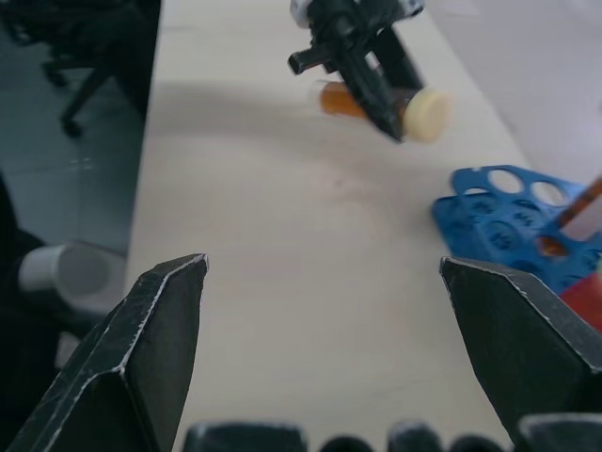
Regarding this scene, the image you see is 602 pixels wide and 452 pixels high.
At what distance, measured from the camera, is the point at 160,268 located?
79 mm

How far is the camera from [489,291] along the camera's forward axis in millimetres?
79

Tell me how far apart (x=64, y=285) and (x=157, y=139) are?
181mm

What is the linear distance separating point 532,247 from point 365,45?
19.4cm

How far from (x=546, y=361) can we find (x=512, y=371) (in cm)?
1.0

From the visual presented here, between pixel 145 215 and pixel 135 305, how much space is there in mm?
257

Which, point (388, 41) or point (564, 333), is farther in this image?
point (388, 41)

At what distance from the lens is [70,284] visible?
0.386 metres

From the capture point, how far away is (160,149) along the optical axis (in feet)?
1.143

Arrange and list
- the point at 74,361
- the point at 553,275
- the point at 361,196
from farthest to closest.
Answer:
the point at 361,196, the point at 553,275, the point at 74,361

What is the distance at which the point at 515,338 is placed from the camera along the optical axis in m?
0.070

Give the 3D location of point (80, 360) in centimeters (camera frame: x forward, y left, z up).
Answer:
(5.7, 3.4, -2.1)

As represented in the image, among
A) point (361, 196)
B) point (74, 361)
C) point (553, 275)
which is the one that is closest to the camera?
point (74, 361)

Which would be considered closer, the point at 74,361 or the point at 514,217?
the point at 74,361

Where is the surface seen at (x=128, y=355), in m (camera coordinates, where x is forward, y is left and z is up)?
(0.057, 0.026, -0.020)

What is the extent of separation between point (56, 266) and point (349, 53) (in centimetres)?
34.9

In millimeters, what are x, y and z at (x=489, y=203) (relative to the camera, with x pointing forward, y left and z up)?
(296, -155, 18)

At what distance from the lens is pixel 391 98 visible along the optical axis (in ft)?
0.922

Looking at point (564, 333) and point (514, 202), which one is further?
point (514, 202)

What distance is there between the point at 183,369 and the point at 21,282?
389 millimetres

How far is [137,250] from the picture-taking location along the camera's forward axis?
28.3cm

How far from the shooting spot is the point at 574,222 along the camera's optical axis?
26.9 centimetres

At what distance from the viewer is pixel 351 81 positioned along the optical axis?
0.279 m
